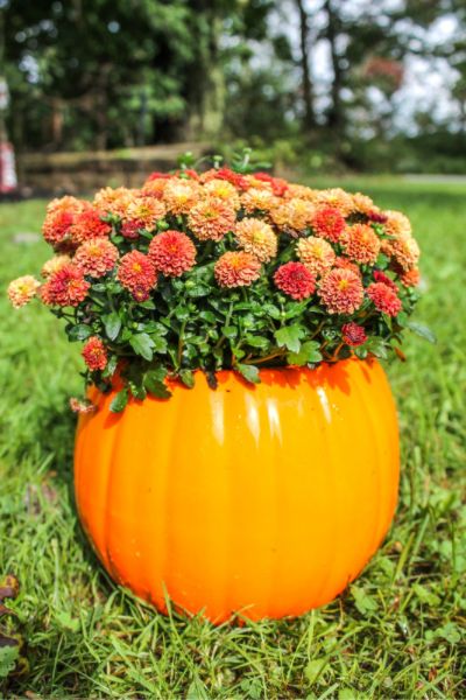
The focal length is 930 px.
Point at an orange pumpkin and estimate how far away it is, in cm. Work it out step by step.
Pixel: (244, 488)
Edges: (80, 518), (397, 457)
Size in pixels = sqrt((397 - 80)**2 + (518 - 457)**2) = 323 px
Physical size ~ 25.5 cm
Depth = focal length * physical size / size in pixels = 930 * 25.5 / 323 = 73.4 cm
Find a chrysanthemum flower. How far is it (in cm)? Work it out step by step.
Pixel: (138, 274)
Edges: (131, 252), (146, 300)
Size in pixels = sqrt((146 - 131)**2 + (300 - 252)**2) = 50 px
Physical size ~ 3.7 cm
Depth = focal length * physical size / size in pixels = 930 * 3.7 / 50 = 68.8 cm
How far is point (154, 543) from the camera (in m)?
0.74
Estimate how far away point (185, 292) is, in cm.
70.4
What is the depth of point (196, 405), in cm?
72.5
